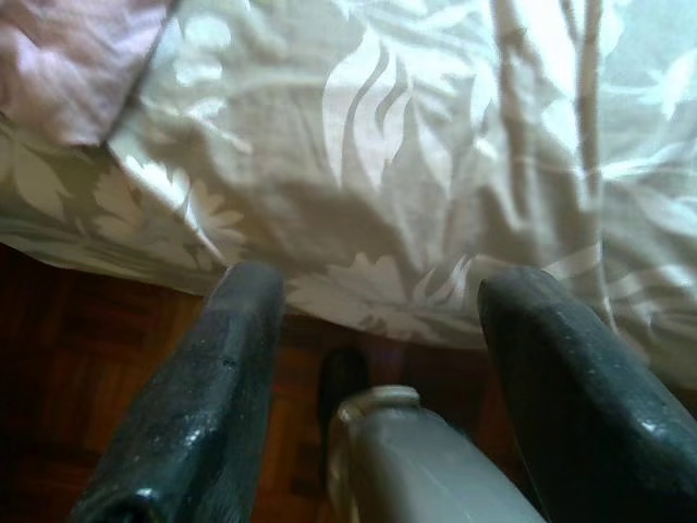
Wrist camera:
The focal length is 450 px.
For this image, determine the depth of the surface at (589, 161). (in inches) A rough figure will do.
The depth is 9 in.

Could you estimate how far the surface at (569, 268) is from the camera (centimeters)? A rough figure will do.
24 cm or so.

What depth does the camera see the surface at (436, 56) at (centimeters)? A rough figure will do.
Around 24 cm.

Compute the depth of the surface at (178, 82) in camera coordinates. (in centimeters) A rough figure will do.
The surface at (178, 82) sits about 24 cm away.

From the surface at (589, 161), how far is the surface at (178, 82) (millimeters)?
It comes to 230 mm.

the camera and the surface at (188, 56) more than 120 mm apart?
Yes.

